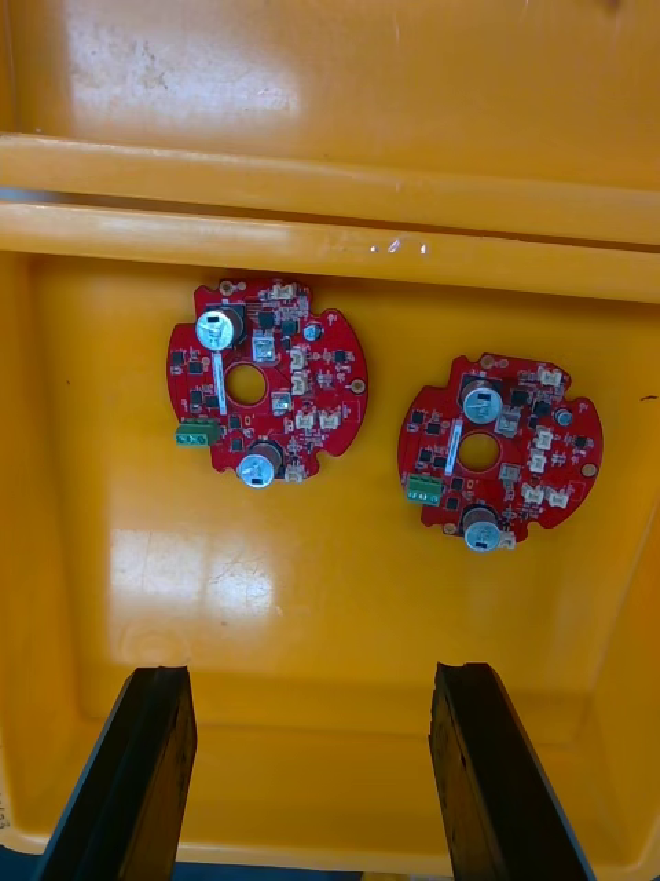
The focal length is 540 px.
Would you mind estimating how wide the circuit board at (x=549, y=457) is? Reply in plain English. The true width of the circuit board at (x=549, y=457) is 0.091 metres.
